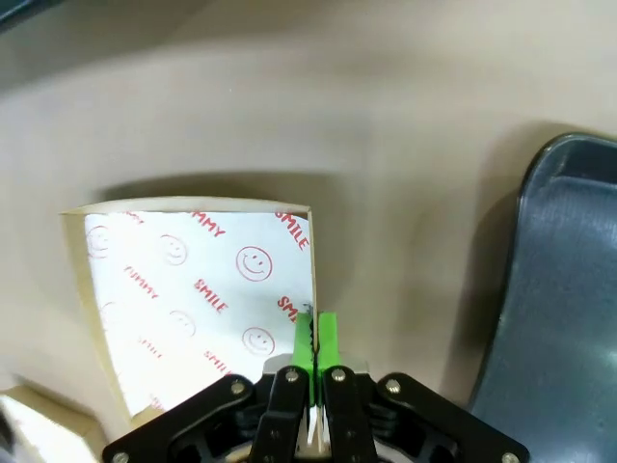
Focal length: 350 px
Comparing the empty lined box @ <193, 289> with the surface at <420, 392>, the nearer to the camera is the surface at <420, 392>.
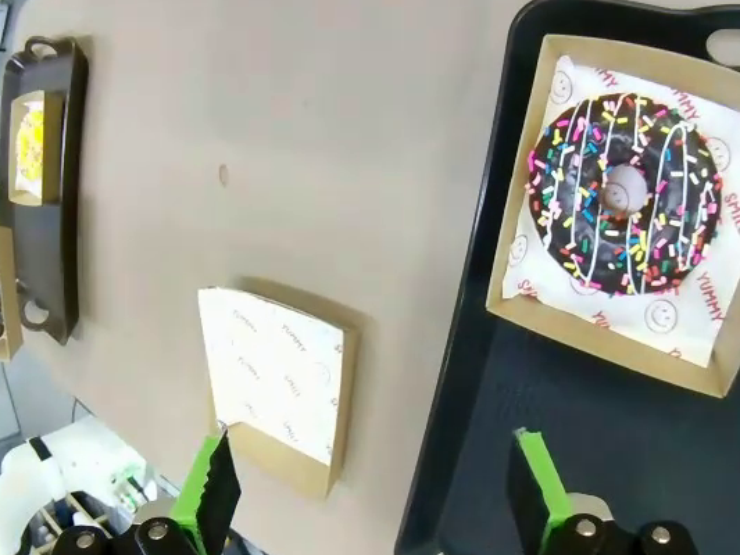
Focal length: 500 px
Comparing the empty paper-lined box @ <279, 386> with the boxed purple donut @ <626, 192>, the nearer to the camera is the boxed purple donut.
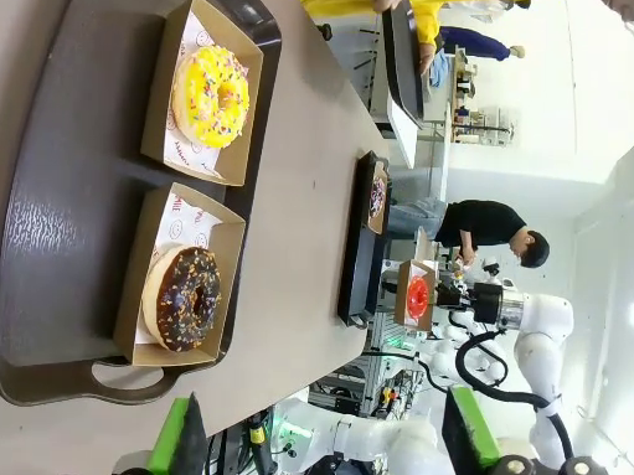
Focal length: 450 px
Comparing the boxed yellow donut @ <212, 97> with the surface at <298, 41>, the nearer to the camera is the boxed yellow donut @ <212, 97>.
